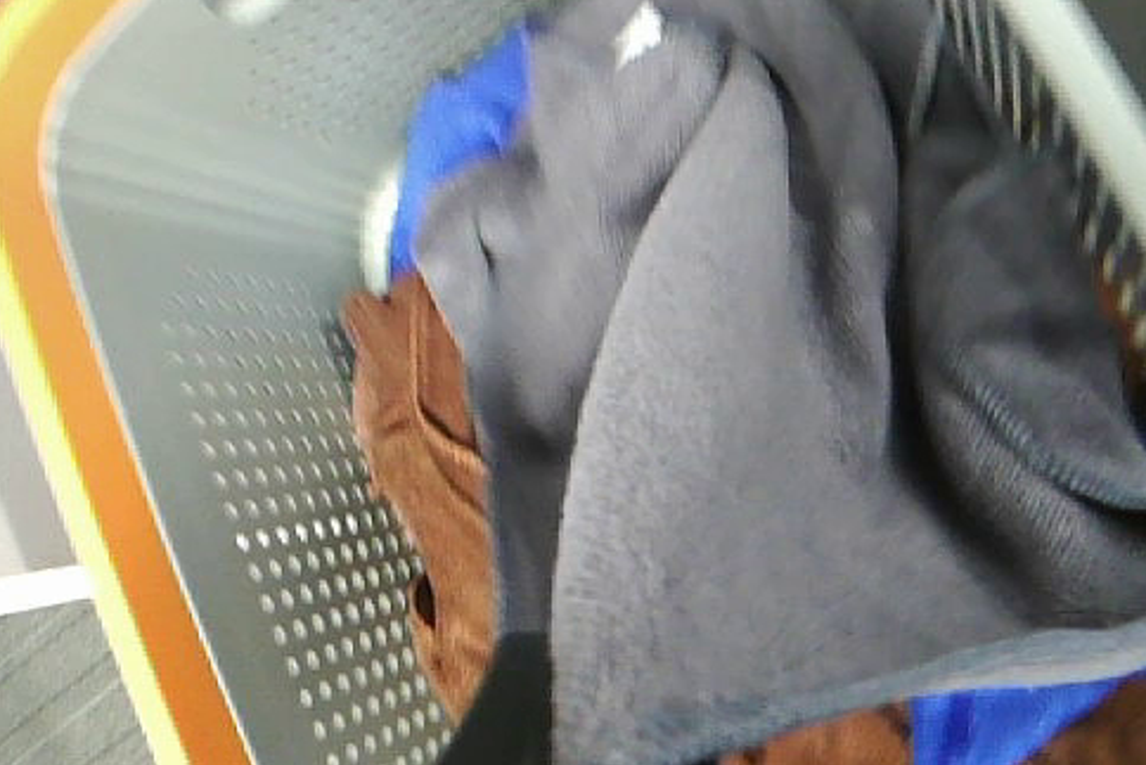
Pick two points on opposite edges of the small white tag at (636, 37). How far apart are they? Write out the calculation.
Actual size ≈ 1.7 cm
Edge pixels: (616, 58), (660, 14)
Size in the image = √((660 - 616)² + (58 - 14)²) = 62 px
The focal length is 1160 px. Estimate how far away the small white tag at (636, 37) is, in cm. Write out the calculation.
Depth = focal length × actual size / size in the image = 1160 × 1.7 / 62 = 31.8 cm
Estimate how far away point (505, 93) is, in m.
0.40
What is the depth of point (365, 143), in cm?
44.7
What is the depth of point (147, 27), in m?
0.33
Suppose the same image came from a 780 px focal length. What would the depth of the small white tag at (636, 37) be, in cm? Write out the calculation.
Depth = focal length × actual size / size in the image = 780 × 1.7 / 62 = 21.4 cm
